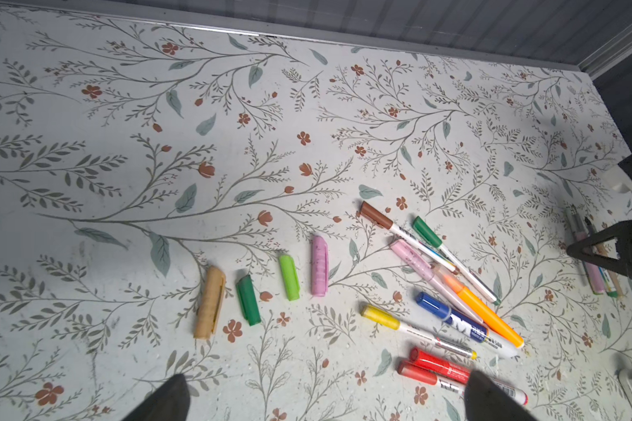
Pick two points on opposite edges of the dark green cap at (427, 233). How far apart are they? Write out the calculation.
Physical span ≈ 4.2 cm
Opposite edges: (414, 220), (439, 246)
Span in pixels = sqrt((439 - 414)^2 + (246 - 220)^2) = 36 px
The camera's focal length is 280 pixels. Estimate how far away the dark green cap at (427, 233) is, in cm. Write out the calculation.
Depth = focal length * physical span / span in pixels = 280 * 4.2 / 36 = 32.7 cm
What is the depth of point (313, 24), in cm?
42.1
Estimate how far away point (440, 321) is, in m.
0.318
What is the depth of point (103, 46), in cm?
28.9
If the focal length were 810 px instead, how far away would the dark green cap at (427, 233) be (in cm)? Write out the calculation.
Depth = focal length * physical span / span in pixels = 810 * 4.2 / 36 = 94.5 cm
